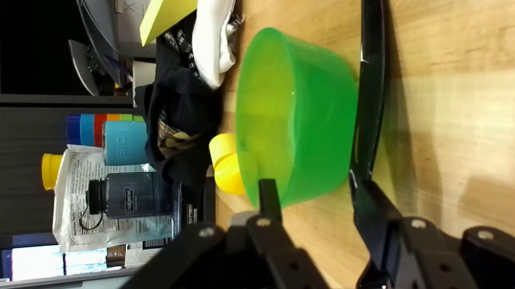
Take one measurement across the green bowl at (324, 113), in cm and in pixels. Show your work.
Actual size: about 9.7 cm
Edges: (284, 208), (303, 41)
Size in pixels = sqrt((303 - 284)^2 + (208 - 41)^2) = 168 px
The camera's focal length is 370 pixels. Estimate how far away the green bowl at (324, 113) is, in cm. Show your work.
Depth = focal length * actual size / size in pixels = 370 * 9.7 / 168 = 21.4 cm
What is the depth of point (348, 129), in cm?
21.0
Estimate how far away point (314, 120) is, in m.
0.195
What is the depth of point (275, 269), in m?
0.092
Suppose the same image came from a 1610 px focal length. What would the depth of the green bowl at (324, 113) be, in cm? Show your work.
Depth = focal length * actual size / size in pixels = 1610 * 9.7 / 168 = 93.0 cm
